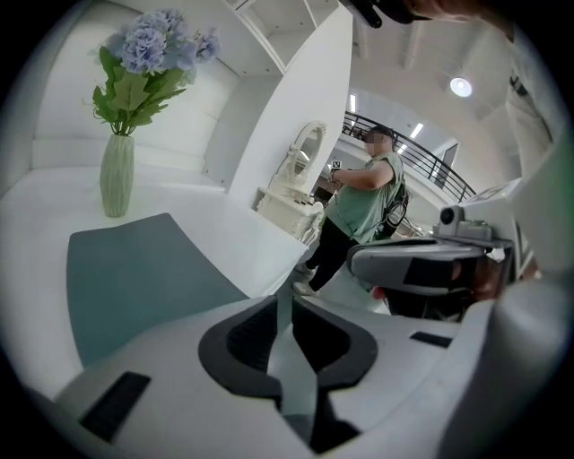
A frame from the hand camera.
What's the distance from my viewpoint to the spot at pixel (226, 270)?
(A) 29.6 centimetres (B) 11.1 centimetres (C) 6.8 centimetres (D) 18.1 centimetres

D

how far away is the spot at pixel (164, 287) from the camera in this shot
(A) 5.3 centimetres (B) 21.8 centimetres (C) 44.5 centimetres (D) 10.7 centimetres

D

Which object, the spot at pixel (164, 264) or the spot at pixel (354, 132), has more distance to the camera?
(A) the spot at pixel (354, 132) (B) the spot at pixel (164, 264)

A

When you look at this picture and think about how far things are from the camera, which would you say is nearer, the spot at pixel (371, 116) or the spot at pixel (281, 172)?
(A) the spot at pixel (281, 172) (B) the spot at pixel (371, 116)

A

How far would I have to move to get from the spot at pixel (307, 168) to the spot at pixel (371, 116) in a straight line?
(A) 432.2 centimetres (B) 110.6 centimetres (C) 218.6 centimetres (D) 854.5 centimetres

A

